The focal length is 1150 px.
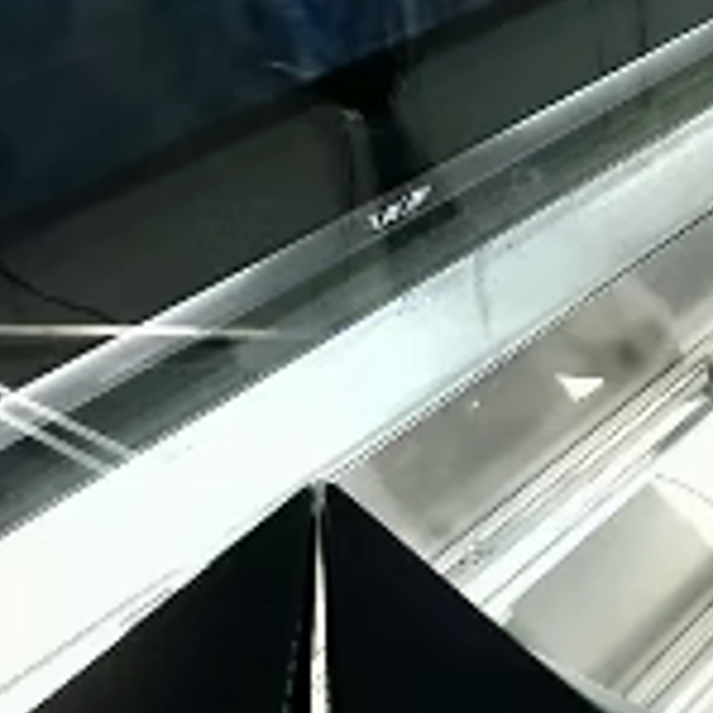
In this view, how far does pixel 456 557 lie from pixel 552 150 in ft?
0.464

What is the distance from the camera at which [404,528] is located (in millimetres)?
377

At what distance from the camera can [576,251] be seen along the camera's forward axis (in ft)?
1.336

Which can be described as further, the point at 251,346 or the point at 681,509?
the point at 681,509

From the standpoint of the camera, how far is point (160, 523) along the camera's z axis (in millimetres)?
306

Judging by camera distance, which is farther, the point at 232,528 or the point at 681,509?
the point at 681,509

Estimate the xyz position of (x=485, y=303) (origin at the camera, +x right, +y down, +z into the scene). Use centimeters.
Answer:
(4.2, -1.7, 37.9)

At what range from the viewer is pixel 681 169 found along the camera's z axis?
0.442 m

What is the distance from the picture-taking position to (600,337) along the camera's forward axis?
0.428 meters

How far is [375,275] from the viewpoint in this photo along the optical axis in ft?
1.143

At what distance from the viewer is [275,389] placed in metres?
0.323

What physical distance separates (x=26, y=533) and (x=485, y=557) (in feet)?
0.552

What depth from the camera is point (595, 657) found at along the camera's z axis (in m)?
0.471

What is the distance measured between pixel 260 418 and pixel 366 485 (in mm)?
54

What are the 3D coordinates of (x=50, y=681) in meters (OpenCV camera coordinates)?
(-0.078, 0.083, 0.290)

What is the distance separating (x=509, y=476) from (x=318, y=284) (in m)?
0.118

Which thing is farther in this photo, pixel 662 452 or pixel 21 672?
pixel 662 452

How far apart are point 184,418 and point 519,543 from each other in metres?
0.144

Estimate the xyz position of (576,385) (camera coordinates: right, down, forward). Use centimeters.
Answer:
(8.0, 1.1, 42.5)

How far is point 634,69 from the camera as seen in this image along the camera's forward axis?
0.417m

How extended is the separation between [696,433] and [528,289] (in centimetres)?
11.5
